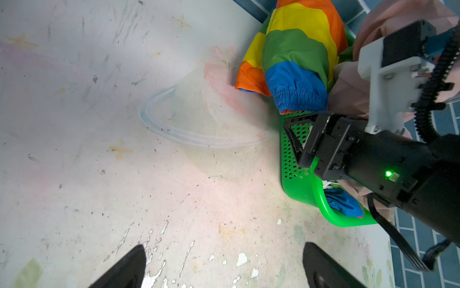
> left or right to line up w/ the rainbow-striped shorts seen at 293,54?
Right, judging by the image.
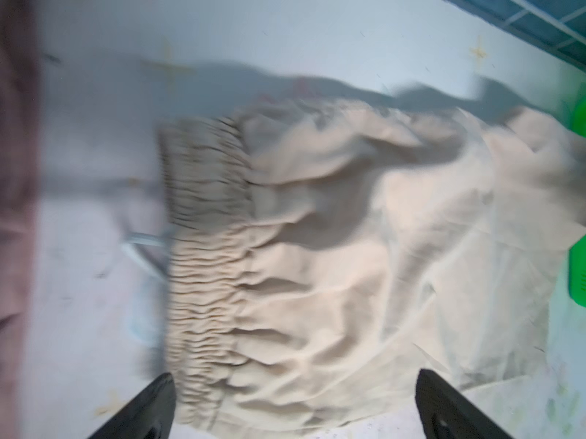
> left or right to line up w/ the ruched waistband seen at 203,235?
Left, judging by the image.
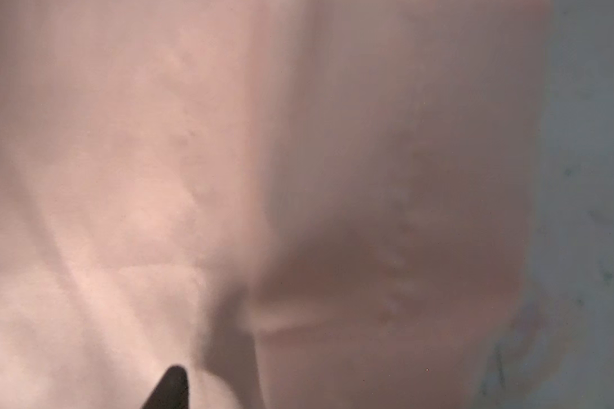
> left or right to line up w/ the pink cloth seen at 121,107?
Left, judging by the image.
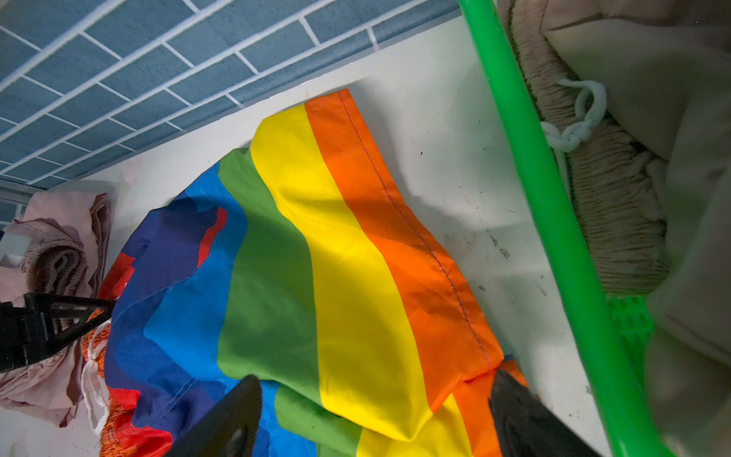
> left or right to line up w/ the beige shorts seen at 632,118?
Right, judging by the image.
